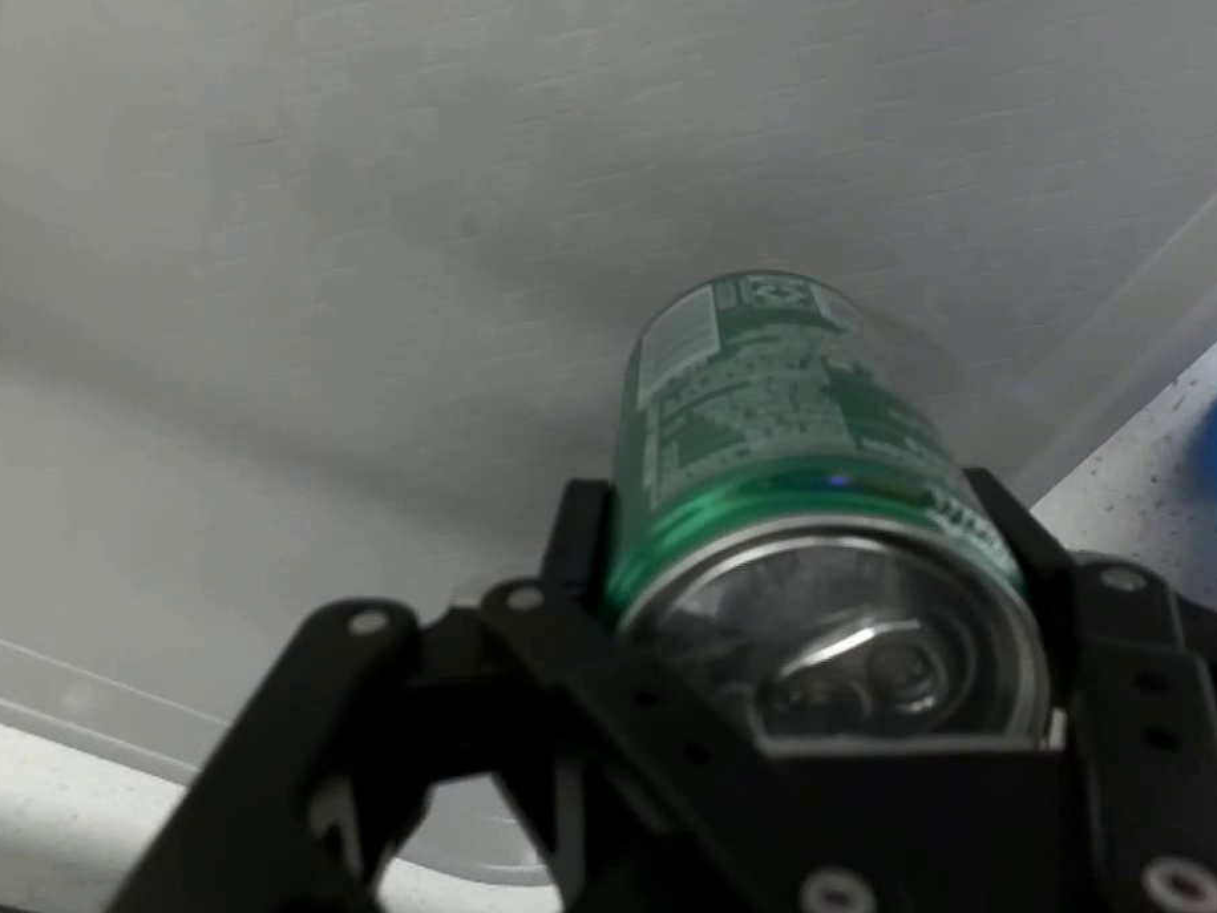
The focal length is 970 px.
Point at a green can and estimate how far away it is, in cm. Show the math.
Pixel: (815, 578)
Edges: (615, 521), (977, 502)
Size in pixels = sqrt((977 - 615)^2 + (521 - 502)^2) = 362 px
Physical size ≈ 5.0 cm
Distance from the camera = focal length * physical size / size in pixels = 970 * 5.0 / 362 = 13.4 cm
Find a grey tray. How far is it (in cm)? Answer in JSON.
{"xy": [253, 219], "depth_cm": 23.7}
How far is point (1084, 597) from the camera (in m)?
0.115
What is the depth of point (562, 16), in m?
0.211
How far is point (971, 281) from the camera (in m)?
0.245
